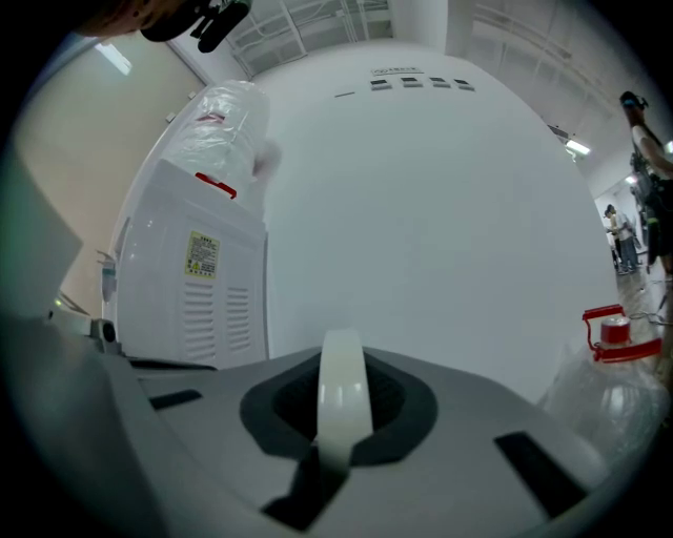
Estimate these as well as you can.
does the camera sit more than 13 centimetres from the point at 237,346
Answer yes or no.
Yes
How much is the distance from the point at 225,297 to the point at 352,214 (centimetres)? Roughly is fine.
31
Camera distance of the point at 241,176 (centimetres)? Roughly is fine.
33
How much distance separates the camera from the point at 225,297 (centimetres)? Roughly is fine.
25
Depth to the point at 471,259, please. Use centimetres. Roughly is fine.
27
camera distance: the point at 352,214 less than the point at 412,264? Answer yes or no.
No
How far into the scene is the point at 407,218, counting from the camera (centimetres)? Roughly is fine.
31
distance the point at 237,346 and the point at 407,218
Use centimetres. Roughly is fine.
43
